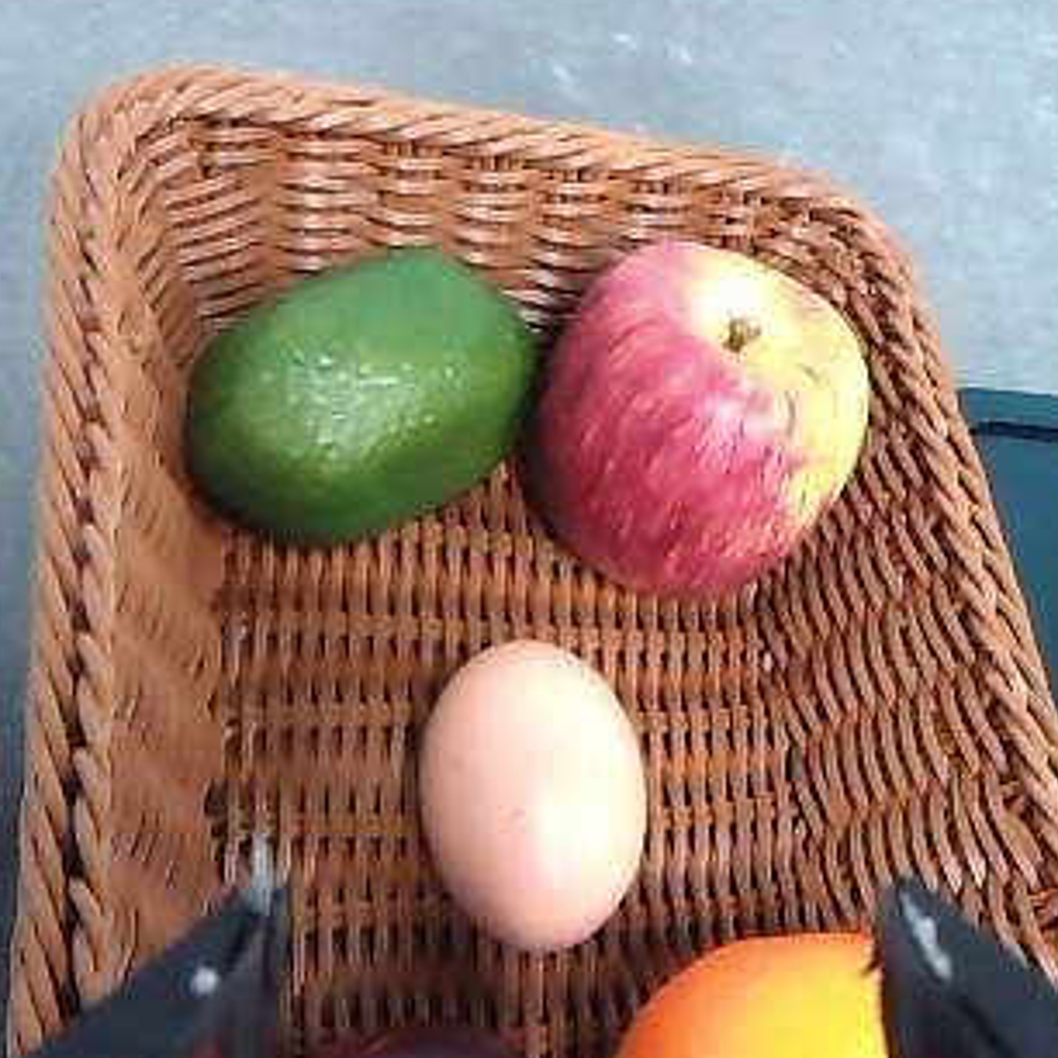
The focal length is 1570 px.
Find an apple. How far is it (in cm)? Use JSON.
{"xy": [703, 402], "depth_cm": 31.7}
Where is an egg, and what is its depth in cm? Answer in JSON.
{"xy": [527, 772], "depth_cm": 29.3}
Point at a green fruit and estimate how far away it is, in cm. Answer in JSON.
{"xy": [364, 392], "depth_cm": 30.9}
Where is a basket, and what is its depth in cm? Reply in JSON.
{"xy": [848, 727], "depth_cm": 34.9}
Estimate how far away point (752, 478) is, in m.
0.323
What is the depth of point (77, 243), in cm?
30.5
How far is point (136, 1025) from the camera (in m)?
0.101
